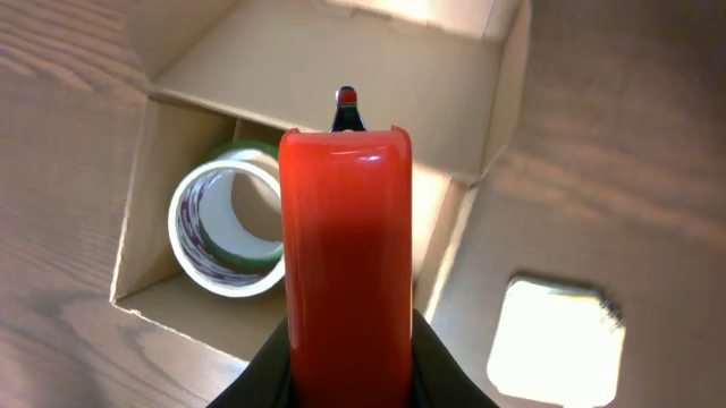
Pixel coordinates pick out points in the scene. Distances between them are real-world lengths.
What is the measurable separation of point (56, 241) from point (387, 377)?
0.417 metres

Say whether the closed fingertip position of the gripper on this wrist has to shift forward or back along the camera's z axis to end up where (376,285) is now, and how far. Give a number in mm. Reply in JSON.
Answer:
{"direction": "back", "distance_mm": 36}

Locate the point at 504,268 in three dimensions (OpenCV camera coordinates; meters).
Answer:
(0.113, 0.051, 0.286)

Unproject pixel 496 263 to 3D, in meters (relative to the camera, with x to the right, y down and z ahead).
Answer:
(0.107, 0.048, 0.287)

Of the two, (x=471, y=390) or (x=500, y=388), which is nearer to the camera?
(x=471, y=390)

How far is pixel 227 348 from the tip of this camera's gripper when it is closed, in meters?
0.157

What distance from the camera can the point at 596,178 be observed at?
0.269 metres

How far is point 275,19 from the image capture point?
26.0 cm

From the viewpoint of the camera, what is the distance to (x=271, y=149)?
255 millimetres

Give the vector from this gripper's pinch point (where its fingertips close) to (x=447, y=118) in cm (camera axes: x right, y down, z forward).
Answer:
(4.8, -8.0, 10.4)

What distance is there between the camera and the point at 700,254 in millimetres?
263

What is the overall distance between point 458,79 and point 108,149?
311mm

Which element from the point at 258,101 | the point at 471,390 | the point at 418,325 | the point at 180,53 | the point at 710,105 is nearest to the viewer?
the point at 471,390

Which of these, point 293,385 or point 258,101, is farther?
point 258,101

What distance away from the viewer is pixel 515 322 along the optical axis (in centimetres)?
27.2

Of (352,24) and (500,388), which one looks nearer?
(352,24)

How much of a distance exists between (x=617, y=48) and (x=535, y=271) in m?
0.171

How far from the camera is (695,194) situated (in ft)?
0.851

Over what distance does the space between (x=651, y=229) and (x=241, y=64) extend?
0.307m

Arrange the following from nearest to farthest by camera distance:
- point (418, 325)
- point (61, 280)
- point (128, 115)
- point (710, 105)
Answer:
point (418, 325)
point (710, 105)
point (128, 115)
point (61, 280)

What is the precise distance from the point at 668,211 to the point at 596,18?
0.485 feet

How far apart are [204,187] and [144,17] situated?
7.08 inches

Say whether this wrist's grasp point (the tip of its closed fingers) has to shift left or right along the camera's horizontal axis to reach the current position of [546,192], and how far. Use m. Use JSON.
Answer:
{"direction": "right", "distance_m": 0.141}

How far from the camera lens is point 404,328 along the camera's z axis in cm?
6.2

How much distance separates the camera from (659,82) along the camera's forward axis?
10.08 inches

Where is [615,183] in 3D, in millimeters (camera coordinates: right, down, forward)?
(187, -14, 267)

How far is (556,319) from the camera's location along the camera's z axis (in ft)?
0.873
